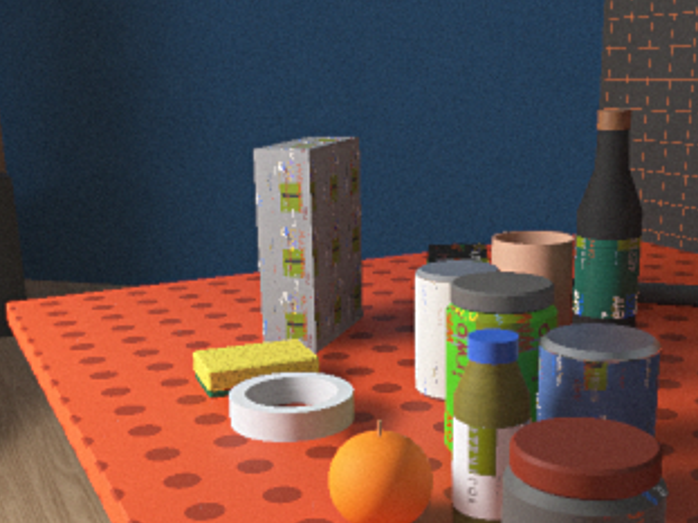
Q: Need depth of the bottle located at (x=485, y=429) from the camera.
A: Roughly 56.6 centimeters
Q: Estimate the distance between the camera and the sponge located at (x=250, y=364).
A: Roughly 85.6 centimeters
Q: Estimate the distance between the camera and the box located at (x=308, y=239).
A: Roughly 94.8 centimeters
Q: Identify whichever of the surface at (x=313, y=438) and the surface at (x=283, y=149) lies farther from the camera.
A: The surface at (x=283, y=149)
